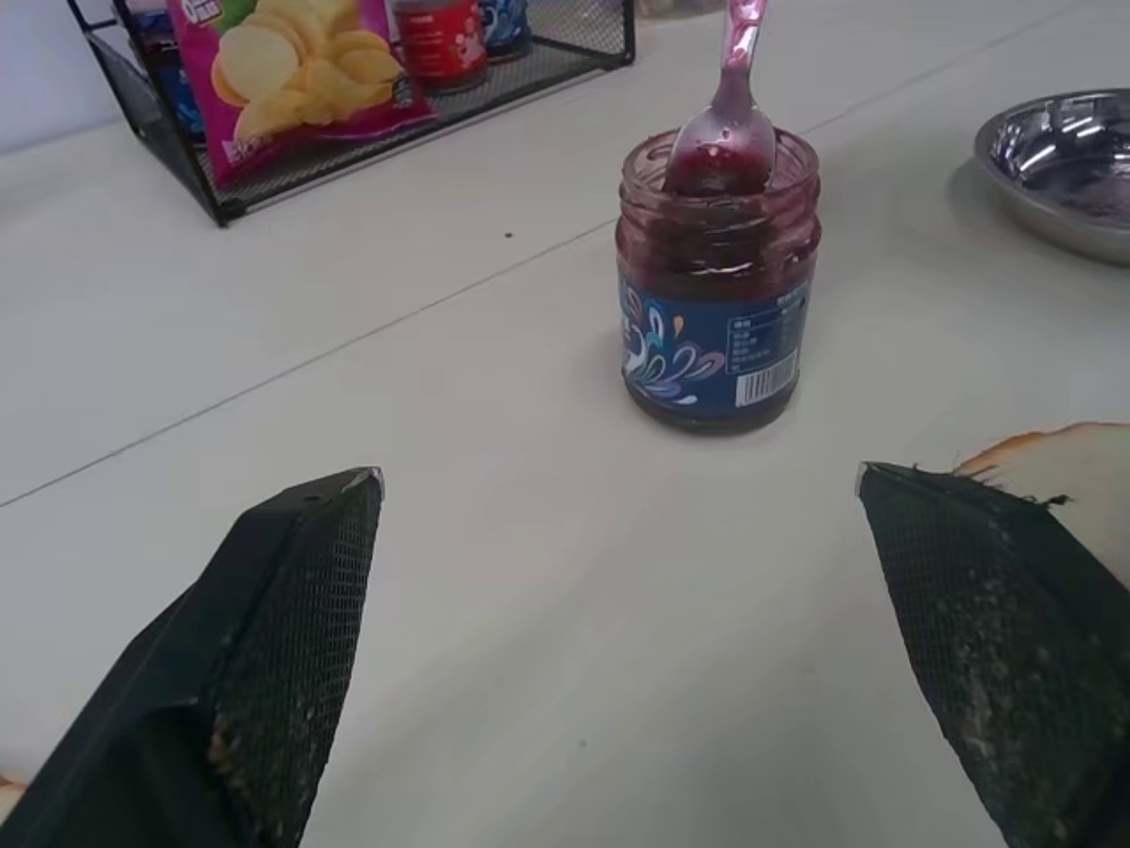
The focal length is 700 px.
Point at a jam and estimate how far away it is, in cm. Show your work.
Location: (719, 285)
Opposite edges: (621, 283), (811, 280)
Size in the image = sqrt((811 - 621)^2 + (283 - 280)^2) = 190 px
Actual size: about 5.3 cm
Distance from the camera = focal length * actual size / size in the image = 700 * 5.3 / 190 = 19.5 cm
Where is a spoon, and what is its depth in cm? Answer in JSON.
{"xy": [728, 110], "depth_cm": 17.9}
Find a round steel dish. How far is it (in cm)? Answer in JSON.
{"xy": [1063, 163], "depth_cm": 31.0}
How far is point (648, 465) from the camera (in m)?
0.216
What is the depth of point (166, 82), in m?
0.389
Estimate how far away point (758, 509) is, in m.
0.199
